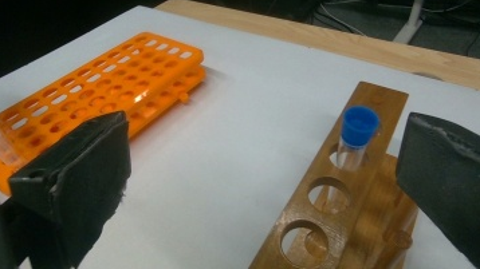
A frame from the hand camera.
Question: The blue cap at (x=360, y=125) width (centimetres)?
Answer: 1.6 centimetres.

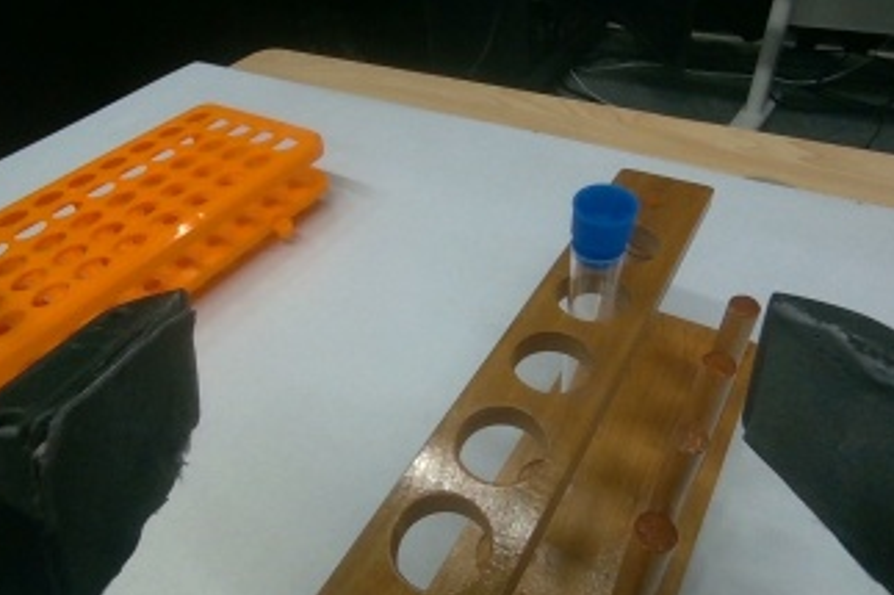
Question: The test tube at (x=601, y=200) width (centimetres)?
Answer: 1.3 centimetres.

